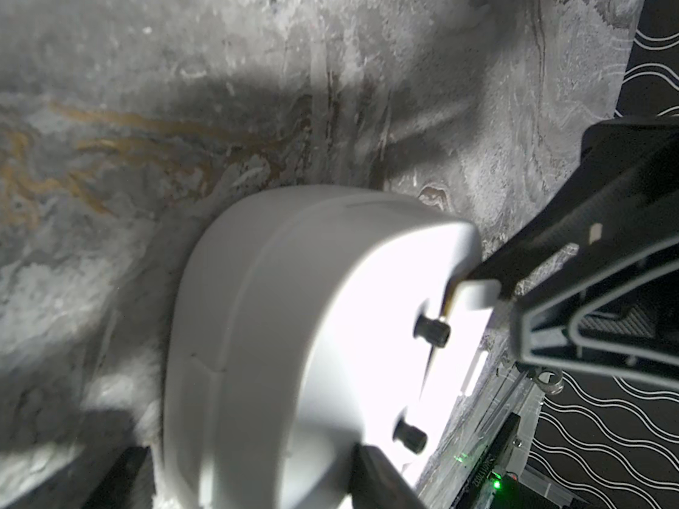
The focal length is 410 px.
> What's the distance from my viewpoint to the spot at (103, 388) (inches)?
Roughly 3.0 inches.
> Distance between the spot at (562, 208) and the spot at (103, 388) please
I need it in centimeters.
roughly 14.1 centimeters
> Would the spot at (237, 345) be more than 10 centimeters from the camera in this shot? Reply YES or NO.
NO
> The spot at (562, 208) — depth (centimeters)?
It's about 14.5 centimeters away.
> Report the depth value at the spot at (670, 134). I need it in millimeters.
I'd estimate 155 millimeters.
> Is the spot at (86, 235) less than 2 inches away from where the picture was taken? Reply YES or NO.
NO
